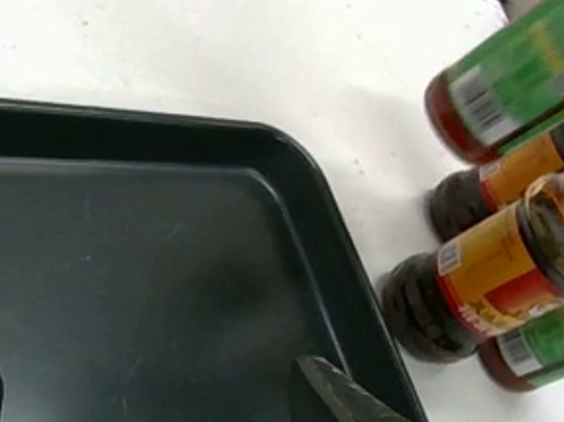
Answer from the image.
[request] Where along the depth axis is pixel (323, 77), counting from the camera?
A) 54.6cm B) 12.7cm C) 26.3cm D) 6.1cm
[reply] A
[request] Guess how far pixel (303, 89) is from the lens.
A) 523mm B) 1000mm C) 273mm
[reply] A
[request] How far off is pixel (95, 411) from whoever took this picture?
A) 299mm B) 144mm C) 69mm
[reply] A
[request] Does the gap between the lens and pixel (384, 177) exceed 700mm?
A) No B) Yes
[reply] A
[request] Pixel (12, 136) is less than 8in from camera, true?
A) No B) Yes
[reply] A
